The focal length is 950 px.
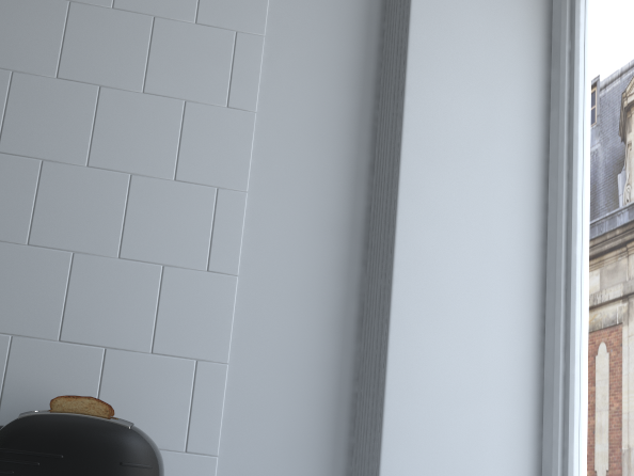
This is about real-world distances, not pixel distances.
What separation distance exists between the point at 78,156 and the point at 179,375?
45 centimetres

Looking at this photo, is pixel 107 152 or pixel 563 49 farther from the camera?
pixel 563 49

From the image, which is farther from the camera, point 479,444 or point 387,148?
point 387,148

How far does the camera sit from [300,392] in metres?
1.75

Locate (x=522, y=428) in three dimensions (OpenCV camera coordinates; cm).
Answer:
(37, 35, 175)

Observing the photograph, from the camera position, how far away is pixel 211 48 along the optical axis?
1.88m

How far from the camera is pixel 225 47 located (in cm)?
189

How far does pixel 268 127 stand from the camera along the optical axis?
6.13ft

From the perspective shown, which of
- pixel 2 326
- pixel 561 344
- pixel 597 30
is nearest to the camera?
pixel 2 326

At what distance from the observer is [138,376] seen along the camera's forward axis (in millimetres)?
1683

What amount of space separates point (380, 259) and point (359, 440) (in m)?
0.34

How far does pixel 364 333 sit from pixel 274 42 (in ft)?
2.02

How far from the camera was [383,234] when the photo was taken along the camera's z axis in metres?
1.81

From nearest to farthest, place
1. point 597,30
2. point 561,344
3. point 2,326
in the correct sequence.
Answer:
1. point 2,326
2. point 561,344
3. point 597,30

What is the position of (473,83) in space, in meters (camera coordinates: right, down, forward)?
(0.31, -0.30, 1.90)

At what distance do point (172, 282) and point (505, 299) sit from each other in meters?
0.62

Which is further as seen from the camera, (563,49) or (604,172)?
(563,49)

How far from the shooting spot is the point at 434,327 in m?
1.76

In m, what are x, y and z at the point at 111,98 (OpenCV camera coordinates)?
(-0.40, -0.27, 1.80)

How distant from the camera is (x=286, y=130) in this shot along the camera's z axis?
6.16ft

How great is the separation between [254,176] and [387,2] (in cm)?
49

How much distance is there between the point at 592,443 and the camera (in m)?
1.66

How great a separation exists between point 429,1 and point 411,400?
2.62 ft
